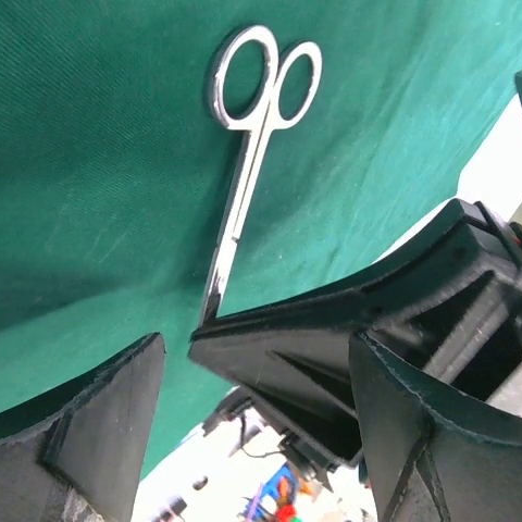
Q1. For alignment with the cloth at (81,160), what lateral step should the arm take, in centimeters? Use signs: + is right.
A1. -4.0

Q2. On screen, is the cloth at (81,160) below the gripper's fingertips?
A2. No

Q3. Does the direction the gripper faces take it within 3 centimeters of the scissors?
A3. No

